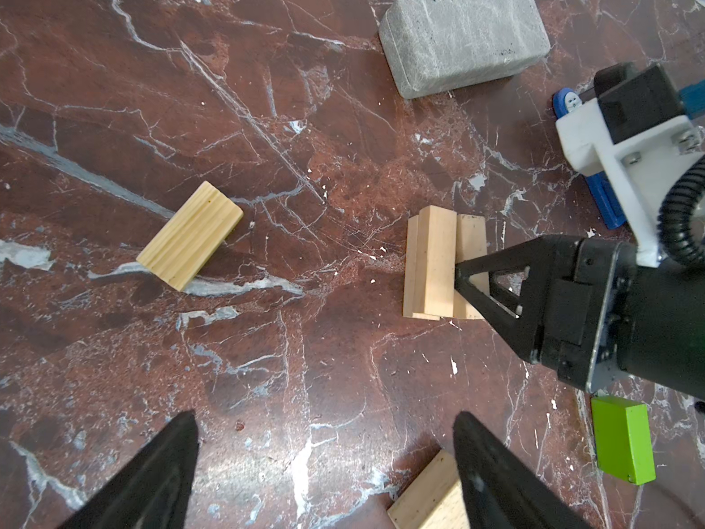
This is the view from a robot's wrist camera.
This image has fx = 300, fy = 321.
Plotting raw top-origin pixel (x, y) centers on a standard y-up chart, which point sits nearer the chart's bottom, the lime green block at (621, 425) or the grooved pale block at (436, 221)?
the grooved pale block
Camera's view: is rightward or leftward the way to push the lime green block at (621, 425) so it ends up touching the pale wood block at (206, 218)?
leftward
From the camera's view, which of the two is not the leftmost: the pale wood block at (206, 218) or the lime green block at (621, 425)?
the lime green block
Suppose the photo is turned upside down. Does the lime green block at (621, 425) end up nearer the bottom than the pale wood block at (206, 218)?
no
